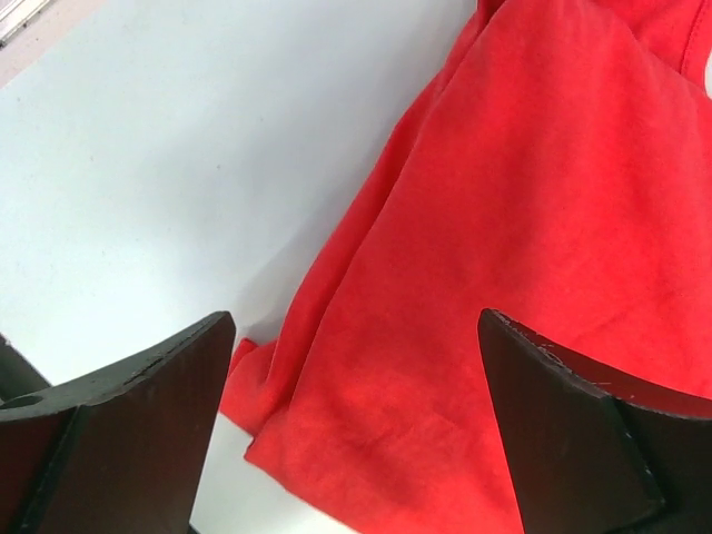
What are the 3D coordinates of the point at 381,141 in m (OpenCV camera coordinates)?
(0.008, -0.050, 0.168)

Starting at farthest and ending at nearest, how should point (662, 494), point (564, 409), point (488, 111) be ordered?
point (488, 111) > point (564, 409) > point (662, 494)

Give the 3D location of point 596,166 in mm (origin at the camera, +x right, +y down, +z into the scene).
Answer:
(91, -40, 166)

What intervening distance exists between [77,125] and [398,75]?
0.124m

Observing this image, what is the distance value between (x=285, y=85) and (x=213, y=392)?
11.3 centimetres

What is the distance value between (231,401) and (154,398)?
94 mm

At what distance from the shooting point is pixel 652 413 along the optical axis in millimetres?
64

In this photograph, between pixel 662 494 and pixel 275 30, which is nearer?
pixel 662 494

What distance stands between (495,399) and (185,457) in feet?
0.292

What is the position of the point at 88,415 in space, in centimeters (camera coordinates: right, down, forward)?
(-4.4, 2.4, 7.0)

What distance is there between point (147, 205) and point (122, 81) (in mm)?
46

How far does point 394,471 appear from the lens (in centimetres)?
18.1

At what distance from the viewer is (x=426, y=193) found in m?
0.166

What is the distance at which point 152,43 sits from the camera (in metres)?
0.159

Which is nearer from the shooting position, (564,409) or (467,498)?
(564,409)

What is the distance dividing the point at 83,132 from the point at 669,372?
0.254m

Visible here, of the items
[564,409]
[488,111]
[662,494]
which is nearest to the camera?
[662,494]

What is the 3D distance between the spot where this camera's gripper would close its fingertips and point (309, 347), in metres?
0.036

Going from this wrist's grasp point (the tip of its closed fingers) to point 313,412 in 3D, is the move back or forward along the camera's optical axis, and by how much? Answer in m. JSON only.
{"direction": "forward", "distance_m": 0.028}

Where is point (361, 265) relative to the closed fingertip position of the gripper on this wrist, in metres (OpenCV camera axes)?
(0.002, -0.020, 0.022)

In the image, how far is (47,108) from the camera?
6.41 inches

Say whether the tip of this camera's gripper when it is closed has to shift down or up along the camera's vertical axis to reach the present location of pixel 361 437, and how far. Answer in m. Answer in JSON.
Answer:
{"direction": "down", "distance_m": 0.052}

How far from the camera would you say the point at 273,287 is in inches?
7.03

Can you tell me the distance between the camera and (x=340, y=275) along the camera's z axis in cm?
17.5

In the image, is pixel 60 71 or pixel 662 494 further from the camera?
pixel 60 71

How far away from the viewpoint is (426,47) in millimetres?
162

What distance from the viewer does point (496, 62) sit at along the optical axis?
154 millimetres
